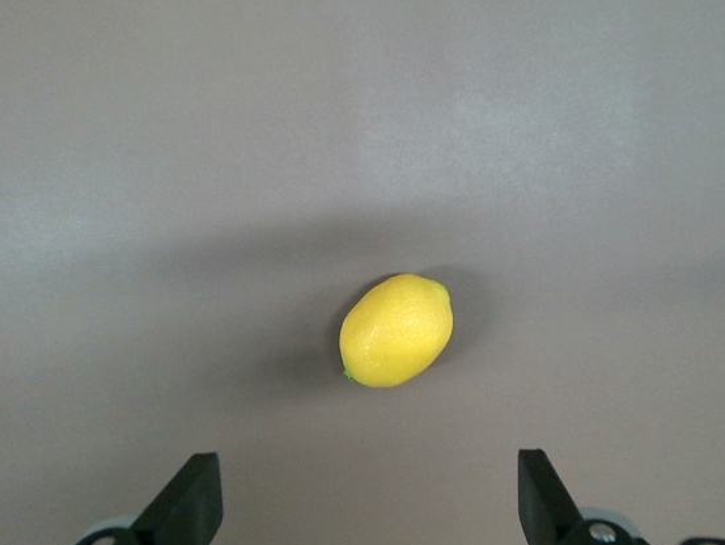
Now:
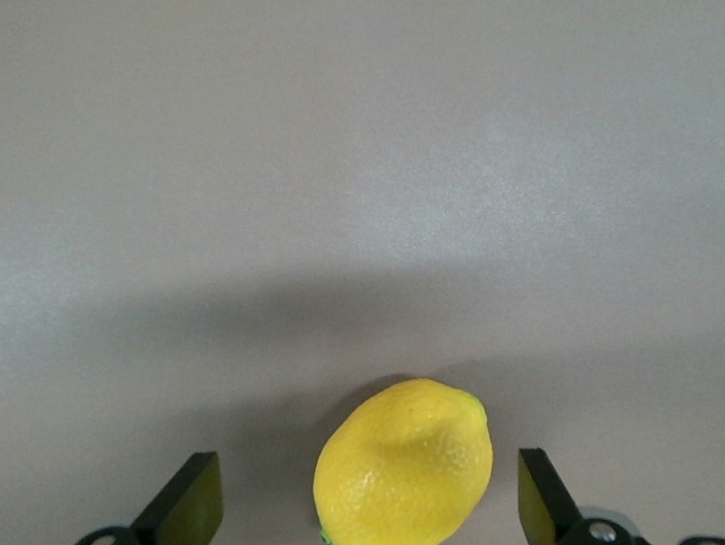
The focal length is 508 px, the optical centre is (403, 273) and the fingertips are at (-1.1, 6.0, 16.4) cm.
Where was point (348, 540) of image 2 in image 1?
[361, 368]
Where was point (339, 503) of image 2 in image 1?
[356, 346]
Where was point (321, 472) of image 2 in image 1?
[345, 330]
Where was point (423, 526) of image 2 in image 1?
[408, 359]
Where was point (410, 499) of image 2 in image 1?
[400, 342]
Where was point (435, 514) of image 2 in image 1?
[415, 352]
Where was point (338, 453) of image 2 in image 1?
[355, 319]
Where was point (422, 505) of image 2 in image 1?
[407, 345]
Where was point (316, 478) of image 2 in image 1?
[341, 334]
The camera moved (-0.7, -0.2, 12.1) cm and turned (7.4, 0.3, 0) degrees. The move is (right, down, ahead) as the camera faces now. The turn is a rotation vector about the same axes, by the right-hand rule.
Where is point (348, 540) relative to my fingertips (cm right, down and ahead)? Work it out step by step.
Match in image 1: (361, 368)
Lens distortion: small
Without the rotation = (361, 368) rotated by (-7.4, -0.3, 0) degrees = (357, 438)
Shift in y = 438 - 540 = -102 px
Pixels from centre = 438 - 273 = 165 px
Depth = (focal length * move down - pixels from centre * move ahead) / shift = (508 * (-0.2) - 165 * 12.1) / (-102) = (-101.6 - 1996.5) / (-102) = -2098.1 / (-102) = 20.6 cm
Right of the camera = (x - centre x) * depth / focal length = (348 - 403) * 20.6 / 508 = -2.2 cm
Down from the camera = (y - centre y) * depth / focal length = (540 - 273) * 20.6 / 508 = 10.8 cm
Offset = (right, down, depth) - fingertips = (-2.2, 10.8, 20.6) - (-1.1, 6.0, 16.4) = (-1.1, 4.8, 4.2) cm
Between the fingers? no
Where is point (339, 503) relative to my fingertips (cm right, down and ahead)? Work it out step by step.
Match in image 1: (356, 346)
Lens distortion: small
Without the rotation = (356, 346) rotated by (-7.4, -0.3, 0) degrees = (352, 415)
Shift in y = 415 - 503 = -88 px
Pixels from centre = 415 - 273 = 142 px
Depth = (focal length * move down - pixels from centre * move ahead) / shift = (508 * (-0.2) - 142 * 12.1) / (-88) = (-101.6 - 1718.2) / (-88) = -1819.8 / (-88) = 20.7 cm
Right of the camera = (x - centre x) * depth / focal length = (339 - 403) * 20.7 / 508 = -2.6 cm
Down from the camera = (y - centre y) * depth / focal length = (503 - 273) * 20.7 / 508 = 9.4 cm
Offset = (right, down, depth) - fingertips = (-2.6, 9.4, 20.7) - (-1.1, 6.0, 16.4) = (-1.5, 3.4, 4.3) cm
Between the fingers? no
